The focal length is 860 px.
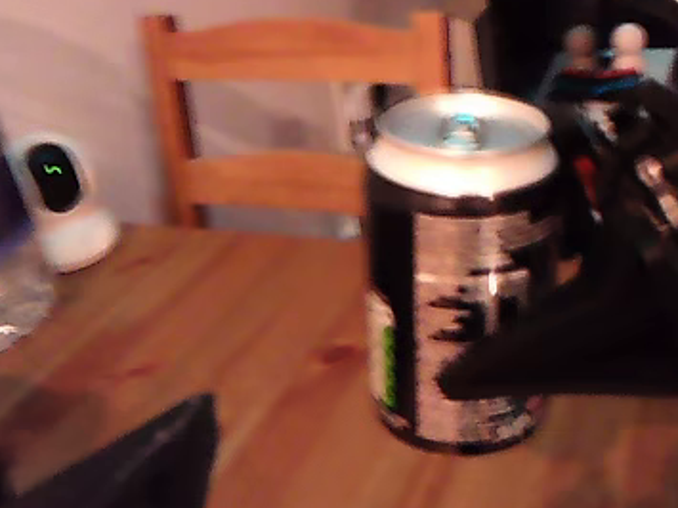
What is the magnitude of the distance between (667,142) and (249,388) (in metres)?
0.396

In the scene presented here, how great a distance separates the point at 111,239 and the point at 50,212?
0.065 meters

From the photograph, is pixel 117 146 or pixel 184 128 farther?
pixel 117 146

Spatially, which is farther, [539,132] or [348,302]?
[348,302]

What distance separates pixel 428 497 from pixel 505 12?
1.091 m

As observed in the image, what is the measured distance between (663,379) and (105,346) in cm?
51.0

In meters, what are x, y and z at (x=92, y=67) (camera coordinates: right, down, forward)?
(-0.255, -0.195, 0.931)

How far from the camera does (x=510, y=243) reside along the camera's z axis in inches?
9.99

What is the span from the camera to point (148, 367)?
650 millimetres

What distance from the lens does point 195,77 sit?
2.883ft

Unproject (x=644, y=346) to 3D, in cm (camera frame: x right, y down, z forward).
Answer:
(9.2, 2.8, 25.4)

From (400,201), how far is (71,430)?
1.374ft

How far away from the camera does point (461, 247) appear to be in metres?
0.253

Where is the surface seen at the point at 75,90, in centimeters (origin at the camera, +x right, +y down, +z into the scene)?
(-26.6, -16.7, 91.2)

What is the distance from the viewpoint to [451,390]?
0.268 metres

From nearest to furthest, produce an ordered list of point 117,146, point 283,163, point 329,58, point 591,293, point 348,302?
point 591,293 < point 348,302 < point 329,58 < point 283,163 < point 117,146

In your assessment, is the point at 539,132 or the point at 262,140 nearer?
the point at 539,132

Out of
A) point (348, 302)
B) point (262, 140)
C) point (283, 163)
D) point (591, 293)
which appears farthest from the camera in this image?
point (262, 140)

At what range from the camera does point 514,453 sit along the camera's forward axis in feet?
1.660

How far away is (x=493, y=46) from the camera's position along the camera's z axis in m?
1.379

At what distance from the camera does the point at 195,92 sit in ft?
3.587

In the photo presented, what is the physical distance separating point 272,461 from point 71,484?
446mm

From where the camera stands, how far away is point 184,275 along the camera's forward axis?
75.7 centimetres
